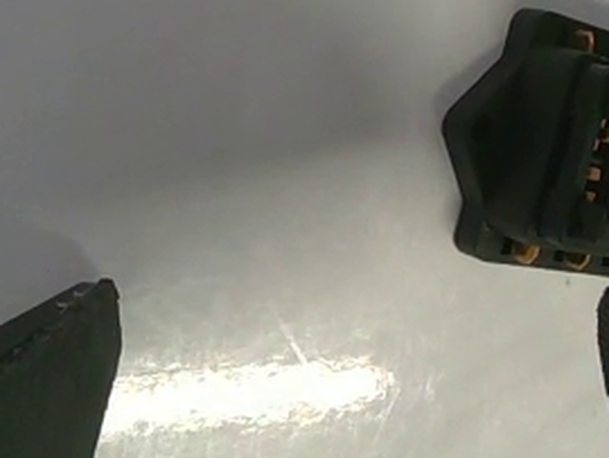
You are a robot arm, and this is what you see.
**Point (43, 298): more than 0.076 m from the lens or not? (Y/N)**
Y

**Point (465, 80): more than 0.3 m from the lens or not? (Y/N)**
N

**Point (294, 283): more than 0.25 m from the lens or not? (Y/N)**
N

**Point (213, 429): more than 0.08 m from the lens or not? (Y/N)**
Y

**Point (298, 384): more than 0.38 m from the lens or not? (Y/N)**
N

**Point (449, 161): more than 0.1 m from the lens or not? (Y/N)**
Y

